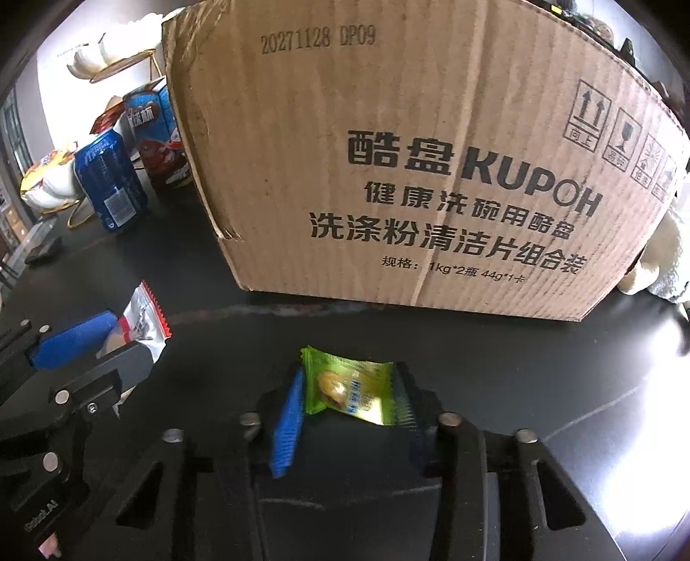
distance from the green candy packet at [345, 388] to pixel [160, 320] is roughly 90 mm
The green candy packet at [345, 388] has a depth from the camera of 117 mm.
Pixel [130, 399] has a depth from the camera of 111 mm.
